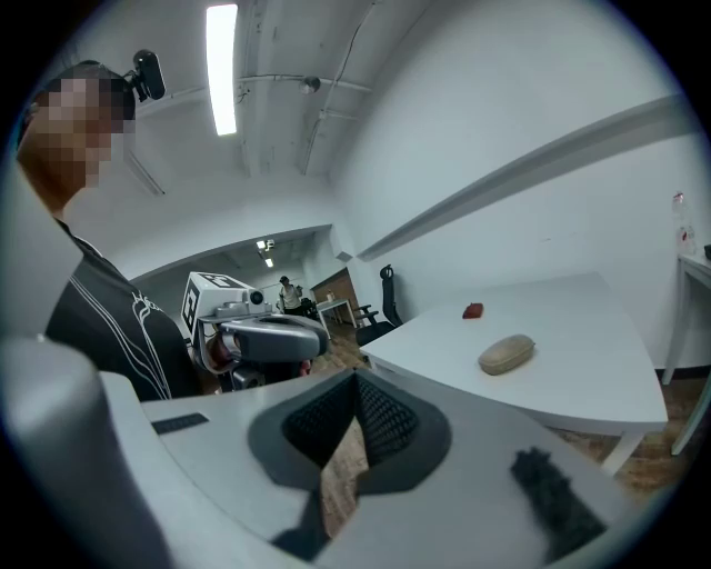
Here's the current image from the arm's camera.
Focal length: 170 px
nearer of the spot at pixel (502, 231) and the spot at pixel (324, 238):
spot at pixel (502, 231)
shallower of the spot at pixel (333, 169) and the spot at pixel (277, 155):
spot at pixel (277, 155)
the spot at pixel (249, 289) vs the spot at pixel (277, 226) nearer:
spot at pixel (249, 289)
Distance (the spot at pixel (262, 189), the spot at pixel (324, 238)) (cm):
149
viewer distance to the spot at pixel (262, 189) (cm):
180
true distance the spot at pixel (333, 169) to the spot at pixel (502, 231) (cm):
212
